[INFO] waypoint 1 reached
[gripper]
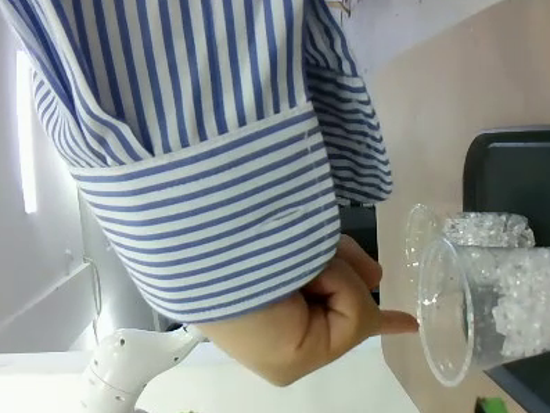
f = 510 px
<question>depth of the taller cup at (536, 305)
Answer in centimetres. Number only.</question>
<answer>24.6</answer>
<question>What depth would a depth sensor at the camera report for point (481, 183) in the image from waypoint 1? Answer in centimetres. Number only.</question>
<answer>49.8</answer>
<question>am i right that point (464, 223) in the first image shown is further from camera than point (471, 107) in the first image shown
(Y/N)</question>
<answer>N</answer>
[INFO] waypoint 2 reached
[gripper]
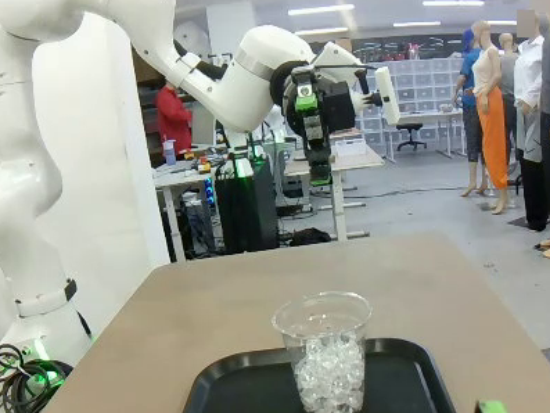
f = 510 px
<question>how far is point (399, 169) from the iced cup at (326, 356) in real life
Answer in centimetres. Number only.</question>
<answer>569.2</answer>
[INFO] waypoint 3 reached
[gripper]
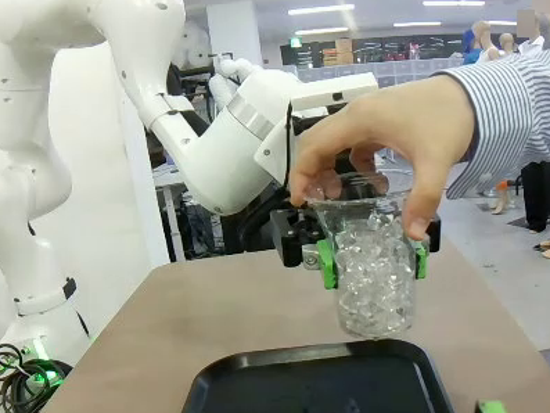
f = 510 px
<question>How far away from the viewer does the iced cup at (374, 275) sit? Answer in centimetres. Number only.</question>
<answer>30.1</answer>
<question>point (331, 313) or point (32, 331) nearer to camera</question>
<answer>point (331, 313)</answer>
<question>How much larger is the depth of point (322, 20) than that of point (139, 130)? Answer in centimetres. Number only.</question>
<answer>364.8</answer>
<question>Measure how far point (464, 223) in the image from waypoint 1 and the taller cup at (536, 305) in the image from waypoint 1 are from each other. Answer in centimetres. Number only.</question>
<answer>17.1</answer>
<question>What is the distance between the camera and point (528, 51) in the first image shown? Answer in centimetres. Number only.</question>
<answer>40.5</answer>
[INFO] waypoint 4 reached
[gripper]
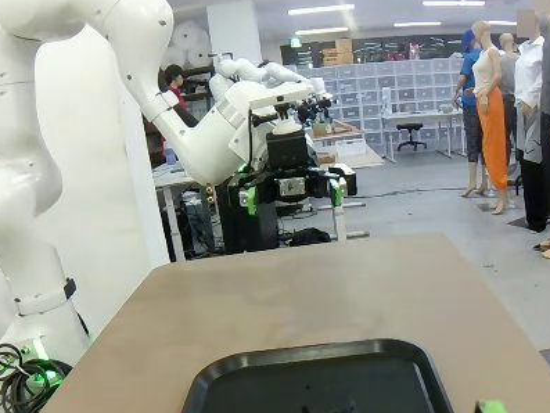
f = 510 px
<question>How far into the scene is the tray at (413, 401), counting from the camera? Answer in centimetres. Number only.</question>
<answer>43.2</answer>
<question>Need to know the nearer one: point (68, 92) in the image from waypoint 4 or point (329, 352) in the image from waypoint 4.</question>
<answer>point (329, 352) in the image from waypoint 4</answer>
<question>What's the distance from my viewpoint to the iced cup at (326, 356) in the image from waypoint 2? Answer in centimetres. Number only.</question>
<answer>39.6</answer>
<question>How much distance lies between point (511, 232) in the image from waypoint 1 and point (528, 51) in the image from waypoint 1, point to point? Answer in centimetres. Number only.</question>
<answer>16.6</answer>
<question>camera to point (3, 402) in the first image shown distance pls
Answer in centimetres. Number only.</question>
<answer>98.9</answer>
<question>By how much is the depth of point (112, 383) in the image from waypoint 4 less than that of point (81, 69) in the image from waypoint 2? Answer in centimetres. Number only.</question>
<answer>118.7</answer>
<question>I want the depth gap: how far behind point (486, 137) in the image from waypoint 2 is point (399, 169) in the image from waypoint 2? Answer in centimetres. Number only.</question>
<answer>186.1</answer>
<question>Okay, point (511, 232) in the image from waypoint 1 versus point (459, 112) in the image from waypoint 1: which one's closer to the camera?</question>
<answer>point (511, 232) in the image from waypoint 1</answer>
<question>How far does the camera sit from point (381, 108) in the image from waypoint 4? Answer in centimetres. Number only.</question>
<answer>579.8</answer>
